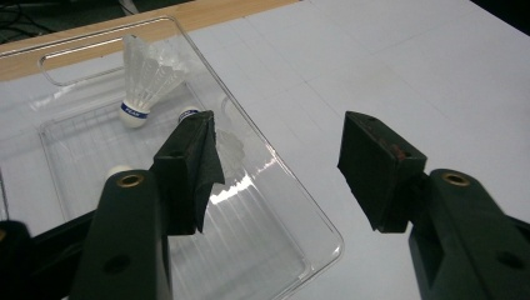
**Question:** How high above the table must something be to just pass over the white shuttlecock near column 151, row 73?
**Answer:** 8.0cm

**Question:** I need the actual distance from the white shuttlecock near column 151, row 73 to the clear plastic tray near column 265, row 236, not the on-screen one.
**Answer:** 16.7cm

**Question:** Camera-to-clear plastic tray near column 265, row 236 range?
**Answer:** 22.7cm

